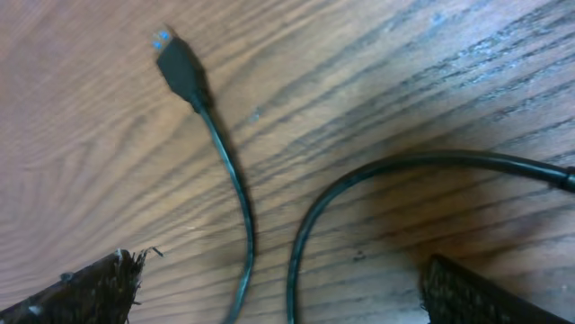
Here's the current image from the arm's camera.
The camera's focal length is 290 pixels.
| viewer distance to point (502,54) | 8.7 centimeters |
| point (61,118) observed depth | 18.8 centimeters |
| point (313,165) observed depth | 11.6 centimeters |
